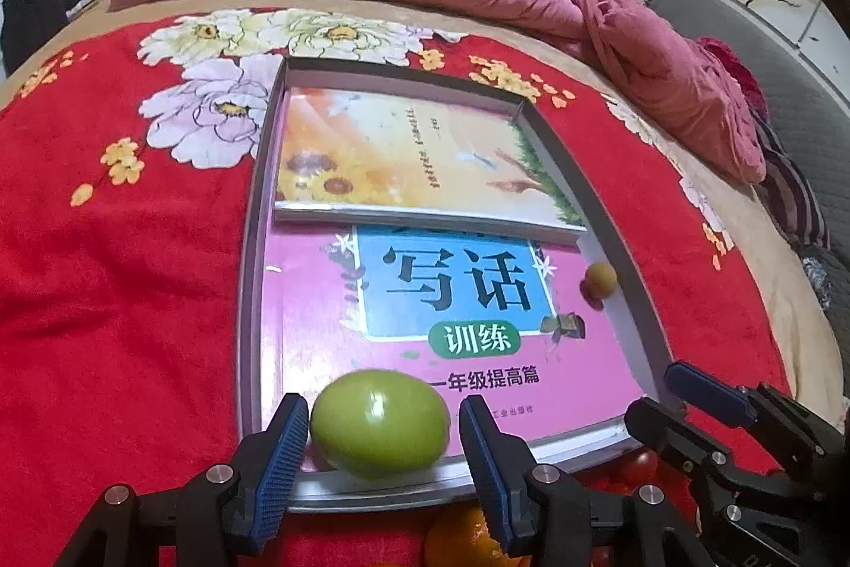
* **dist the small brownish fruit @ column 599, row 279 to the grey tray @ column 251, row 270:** 8.0 inches.
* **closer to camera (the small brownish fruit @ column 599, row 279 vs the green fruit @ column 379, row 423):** The green fruit.
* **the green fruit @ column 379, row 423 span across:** 1.9 inches.
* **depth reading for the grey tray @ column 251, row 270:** 6.0 inches.
